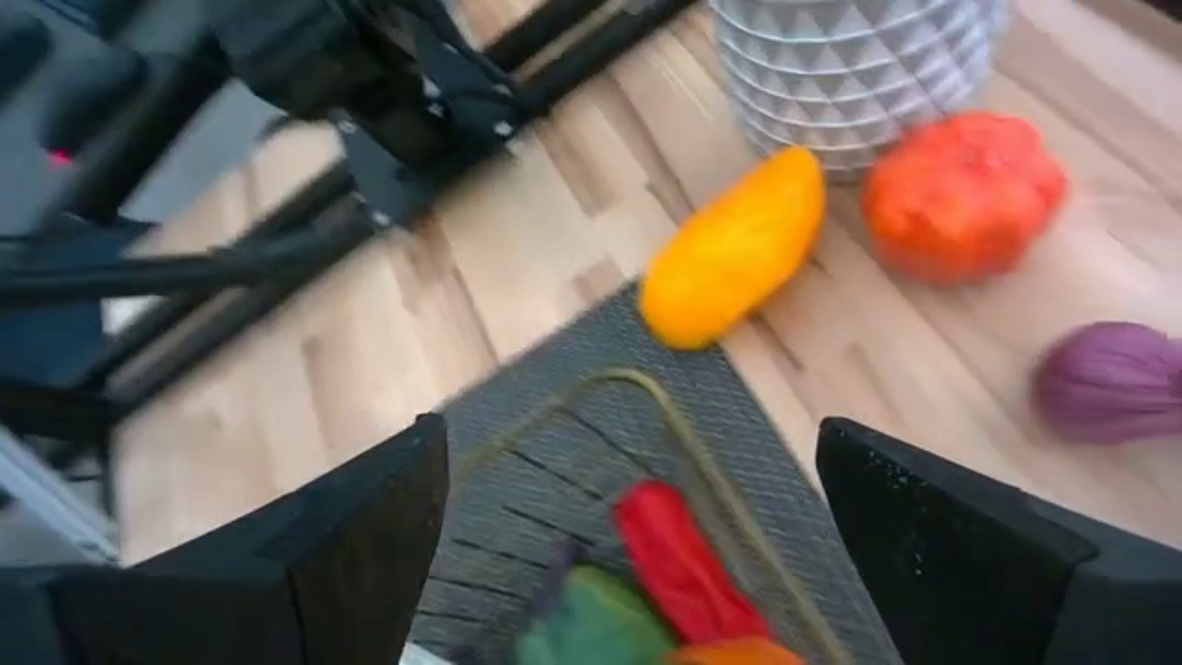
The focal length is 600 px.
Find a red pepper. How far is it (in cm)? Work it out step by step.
Pixel: (675, 553)
Edge pixels: (649, 596), (716, 552)
Apparent size = √((716 − 649)² + (596 − 552)²) = 80 px
Real size ≈ 3.4 cm
Depth = focal length × real size ÷ apparent size = 600 × 3.4 ÷ 80 = 25.5 cm
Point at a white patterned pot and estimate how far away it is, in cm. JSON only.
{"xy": [850, 67], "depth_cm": 23.8}
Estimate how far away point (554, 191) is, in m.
0.403
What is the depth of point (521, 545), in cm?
32.8
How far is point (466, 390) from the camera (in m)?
0.375
